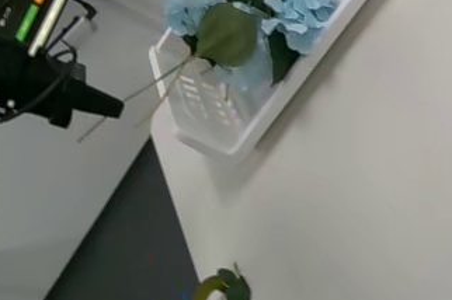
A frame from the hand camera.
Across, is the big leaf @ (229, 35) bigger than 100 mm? No.
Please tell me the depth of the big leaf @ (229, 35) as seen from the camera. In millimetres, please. 699 mm.
